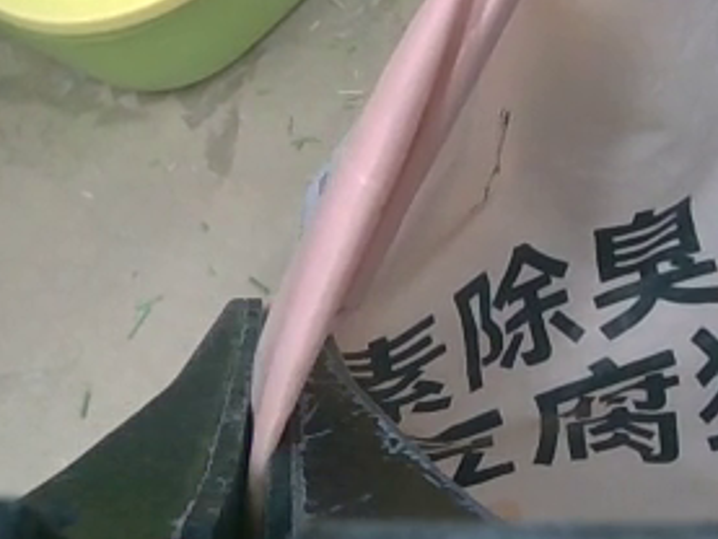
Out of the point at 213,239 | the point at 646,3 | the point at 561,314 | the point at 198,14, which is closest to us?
the point at 646,3

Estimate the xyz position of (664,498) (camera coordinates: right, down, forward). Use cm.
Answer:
(5.3, 4.0, 18.3)

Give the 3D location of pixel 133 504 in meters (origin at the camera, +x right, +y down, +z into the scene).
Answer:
(-0.017, 0.018, 0.079)

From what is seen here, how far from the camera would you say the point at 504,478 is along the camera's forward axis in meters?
0.173

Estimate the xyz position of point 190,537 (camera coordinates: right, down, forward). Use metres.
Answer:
(-0.011, 0.018, 0.070)

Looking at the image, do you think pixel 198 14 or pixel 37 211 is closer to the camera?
pixel 198 14

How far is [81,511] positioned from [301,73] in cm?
36.4

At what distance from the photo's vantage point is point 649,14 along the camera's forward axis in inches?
5.50

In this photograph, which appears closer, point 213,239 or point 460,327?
point 460,327

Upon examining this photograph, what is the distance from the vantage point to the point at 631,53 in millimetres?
142

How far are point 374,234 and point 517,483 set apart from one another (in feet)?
0.254

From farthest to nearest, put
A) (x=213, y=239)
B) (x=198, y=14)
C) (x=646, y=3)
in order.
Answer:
(x=213, y=239) → (x=198, y=14) → (x=646, y=3)

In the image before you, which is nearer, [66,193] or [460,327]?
[460,327]

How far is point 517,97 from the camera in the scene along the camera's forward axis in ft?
0.467

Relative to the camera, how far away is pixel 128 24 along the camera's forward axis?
1.138 ft

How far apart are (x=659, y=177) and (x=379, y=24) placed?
0.289 meters

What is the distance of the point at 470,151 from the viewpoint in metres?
0.141

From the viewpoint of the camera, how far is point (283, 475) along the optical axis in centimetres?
8.7

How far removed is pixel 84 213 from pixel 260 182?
0.077 meters

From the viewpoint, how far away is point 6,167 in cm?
43.7

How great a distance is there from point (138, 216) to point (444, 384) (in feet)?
0.905

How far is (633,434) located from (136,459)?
109 mm

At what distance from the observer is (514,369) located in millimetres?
164
